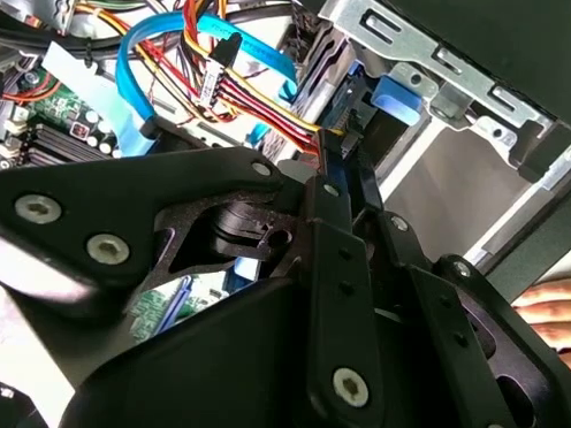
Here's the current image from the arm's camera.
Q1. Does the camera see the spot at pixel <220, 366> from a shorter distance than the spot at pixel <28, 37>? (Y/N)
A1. Y

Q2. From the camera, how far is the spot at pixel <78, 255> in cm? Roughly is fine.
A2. 7 centimeters

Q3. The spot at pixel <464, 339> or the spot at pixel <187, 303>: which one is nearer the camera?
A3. the spot at pixel <464, 339>

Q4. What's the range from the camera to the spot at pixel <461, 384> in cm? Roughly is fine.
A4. 7 centimeters

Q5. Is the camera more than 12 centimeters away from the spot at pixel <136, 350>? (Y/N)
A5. N

